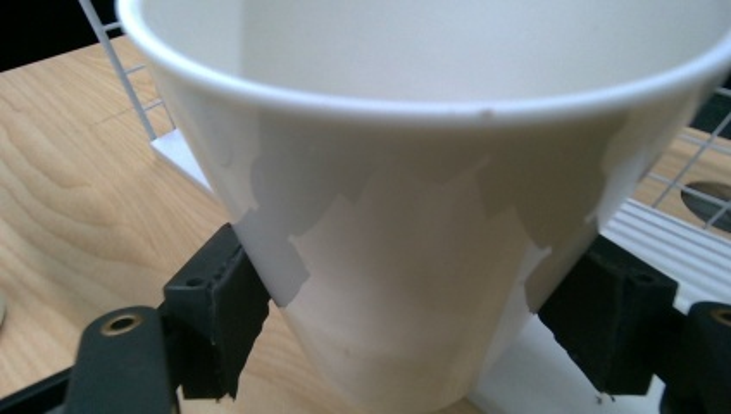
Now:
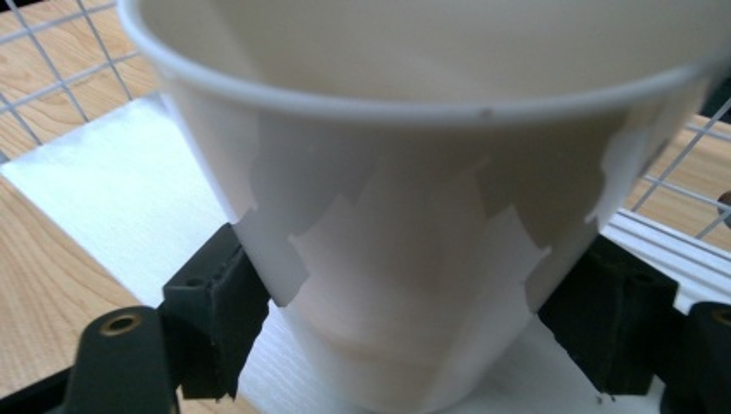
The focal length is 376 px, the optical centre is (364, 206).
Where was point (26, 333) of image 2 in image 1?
[180, 247]
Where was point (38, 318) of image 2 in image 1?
[185, 238]
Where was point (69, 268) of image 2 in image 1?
[200, 210]
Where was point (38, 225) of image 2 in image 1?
[175, 183]
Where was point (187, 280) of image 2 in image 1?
on the gripper
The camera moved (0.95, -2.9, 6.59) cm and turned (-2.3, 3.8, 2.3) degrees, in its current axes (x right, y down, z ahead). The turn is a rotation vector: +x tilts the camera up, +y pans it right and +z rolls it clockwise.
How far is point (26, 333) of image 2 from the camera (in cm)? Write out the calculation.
In image 1: (180, 247)
Lens distortion: small
Without the rotation = (180, 247) rotated by (2.3, -3.8, -2.3) degrees = (150, 241)
Parallax in x = 150 - 26 = 124 px
Pixels from centre = 150 - 364 = -214 px
Depth = (focal length * move right - pixels from centre * move ahead) / parallax = (376 * 0.95 - (-214) * 6.59) / 124 = (357.2 - (-1410.26)) / 124 = 1767.46 / 124 = 14.3 cm
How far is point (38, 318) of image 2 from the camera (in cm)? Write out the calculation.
In image 1: (185, 238)
Lens distortion: small
Without the rotation = (185, 238) rotated by (2.3, -3.8, -2.3) degrees = (155, 232)
Parallax in x = 155 - 38 = 117 px
Pixels from centre = 155 - 364 = -209 px
Depth = (focal length * move right - pixels from centre * move ahead) / parallax = (376 * 0.95 - (-209) * 6.59) / 117 = (357.2 - (-1377.31)) / 117 = 1734.51 / 117 = 14.8 cm
